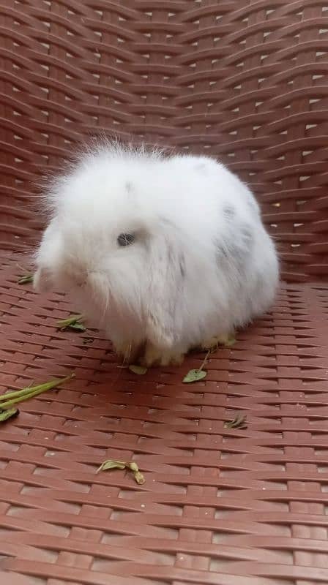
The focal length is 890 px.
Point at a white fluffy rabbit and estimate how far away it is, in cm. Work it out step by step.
Location: (157, 250)
Edges: (47, 197), (269, 305)
Size in pixels = sqrt((269 - 47)^2 + (305 - 197)^2) = 247 px
True size ≈ 20.7 cm
Distance from the camera = focal length * true size / size in pixels = 890 * 20.7 / 247 = 74.6 cm
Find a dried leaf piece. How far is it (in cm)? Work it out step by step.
Location: (123, 466)
Edges: (102, 463), (143, 475)
Size in pixels = sqrt((143 - 102)^2 + (475 - 463)^2) = 43 px
True size ≈ 3.3 cm
Distance from the camera = focal length * true size / size in pixels = 890 * 3.3 / 43 = 68.3 cm
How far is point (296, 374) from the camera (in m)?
0.77
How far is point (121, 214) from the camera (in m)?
0.71
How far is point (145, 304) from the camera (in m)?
0.71
